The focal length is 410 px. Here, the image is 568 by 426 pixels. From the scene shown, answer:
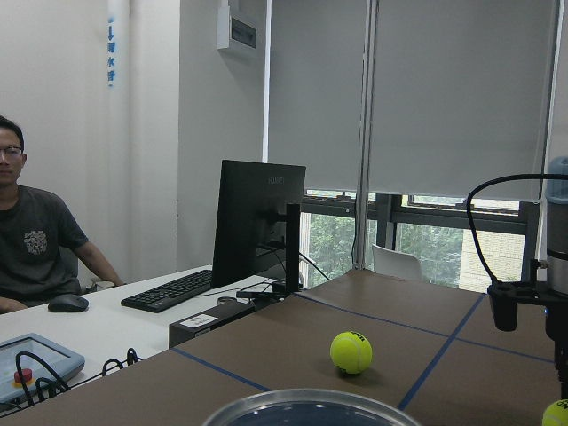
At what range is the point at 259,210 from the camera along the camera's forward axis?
3.739 feet

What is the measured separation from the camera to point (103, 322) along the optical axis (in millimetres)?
1100

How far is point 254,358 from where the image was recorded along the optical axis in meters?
0.721

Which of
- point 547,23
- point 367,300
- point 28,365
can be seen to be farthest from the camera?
point 547,23

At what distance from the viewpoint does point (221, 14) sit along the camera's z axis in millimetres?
2478

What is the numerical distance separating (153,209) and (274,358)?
6.230 feet

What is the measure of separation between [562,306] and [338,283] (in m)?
0.780

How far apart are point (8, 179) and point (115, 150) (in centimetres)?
90.0

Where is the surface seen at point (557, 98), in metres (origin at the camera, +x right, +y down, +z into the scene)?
(1.349, -0.571, 2.021)

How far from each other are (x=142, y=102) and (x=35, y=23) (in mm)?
672

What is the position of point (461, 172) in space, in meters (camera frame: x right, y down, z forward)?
(1.017, -0.242, 2.366)

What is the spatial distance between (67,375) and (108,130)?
1.961 m

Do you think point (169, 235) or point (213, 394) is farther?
point (169, 235)

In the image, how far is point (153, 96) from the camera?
237.0 centimetres

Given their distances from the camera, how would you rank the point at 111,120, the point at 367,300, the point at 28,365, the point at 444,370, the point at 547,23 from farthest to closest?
the point at 111,120 → the point at 547,23 → the point at 367,300 → the point at 28,365 → the point at 444,370

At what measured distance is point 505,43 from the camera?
2.201 meters

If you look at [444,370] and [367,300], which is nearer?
[444,370]

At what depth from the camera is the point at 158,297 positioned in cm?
127.5

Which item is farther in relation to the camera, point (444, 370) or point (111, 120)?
point (111, 120)

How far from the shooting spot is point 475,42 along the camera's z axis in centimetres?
226.9

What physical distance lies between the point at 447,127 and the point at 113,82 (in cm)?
197.2

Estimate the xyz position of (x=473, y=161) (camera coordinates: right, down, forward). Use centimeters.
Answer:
(107.2, -30.4, 233.0)

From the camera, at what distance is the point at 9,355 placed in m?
0.856
